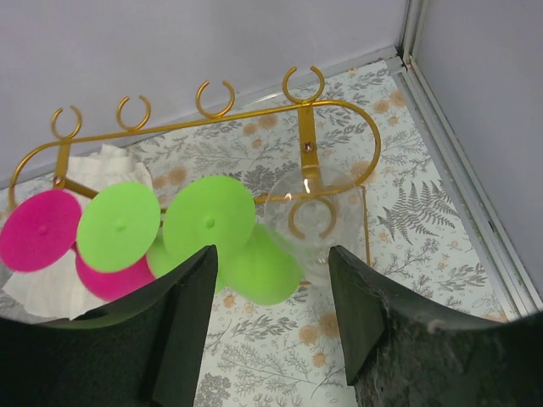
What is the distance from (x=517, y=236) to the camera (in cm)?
50.8

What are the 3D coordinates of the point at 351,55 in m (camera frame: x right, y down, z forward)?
(0.163, -0.320, 0.696)

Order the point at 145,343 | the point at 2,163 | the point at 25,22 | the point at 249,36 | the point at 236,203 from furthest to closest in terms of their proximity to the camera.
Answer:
the point at 2,163, the point at 249,36, the point at 25,22, the point at 236,203, the point at 145,343

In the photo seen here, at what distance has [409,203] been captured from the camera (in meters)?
0.557

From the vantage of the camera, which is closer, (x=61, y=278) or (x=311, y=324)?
(x=311, y=324)

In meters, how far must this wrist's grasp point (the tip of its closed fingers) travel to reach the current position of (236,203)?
0.107

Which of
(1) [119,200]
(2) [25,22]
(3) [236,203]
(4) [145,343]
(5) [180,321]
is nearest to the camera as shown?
(4) [145,343]

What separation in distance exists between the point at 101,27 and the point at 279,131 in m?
0.343

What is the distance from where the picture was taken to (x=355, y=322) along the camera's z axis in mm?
98

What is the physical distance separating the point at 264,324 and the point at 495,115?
475 mm

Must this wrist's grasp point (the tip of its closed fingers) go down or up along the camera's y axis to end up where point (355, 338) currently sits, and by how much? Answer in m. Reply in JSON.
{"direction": "down", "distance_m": 0.020}

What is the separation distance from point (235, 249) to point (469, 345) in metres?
0.197

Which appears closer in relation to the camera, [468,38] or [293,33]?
[468,38]

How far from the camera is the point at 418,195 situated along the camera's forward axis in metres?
0.559

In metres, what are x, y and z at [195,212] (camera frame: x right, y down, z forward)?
(-0.061, 0.004, 0.257)

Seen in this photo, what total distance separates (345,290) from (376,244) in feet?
1.503

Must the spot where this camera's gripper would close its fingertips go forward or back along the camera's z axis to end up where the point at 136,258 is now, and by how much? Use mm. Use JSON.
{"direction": "forward", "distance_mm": 100}

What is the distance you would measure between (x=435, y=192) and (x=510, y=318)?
0.213m

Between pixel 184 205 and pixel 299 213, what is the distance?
9.1 centimetres

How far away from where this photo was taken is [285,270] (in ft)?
1.095

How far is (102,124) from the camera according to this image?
70.6cm

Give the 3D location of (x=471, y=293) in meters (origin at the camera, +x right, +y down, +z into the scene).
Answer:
(0.294, 0.129, 0.491)

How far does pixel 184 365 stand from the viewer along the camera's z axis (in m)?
0.096

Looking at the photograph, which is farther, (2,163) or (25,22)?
(2,163)

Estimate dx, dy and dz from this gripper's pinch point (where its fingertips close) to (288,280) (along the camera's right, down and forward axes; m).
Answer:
(0.014, 0.056, 0.191)

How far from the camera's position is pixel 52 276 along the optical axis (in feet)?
2.028

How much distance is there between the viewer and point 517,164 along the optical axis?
1.523 feet
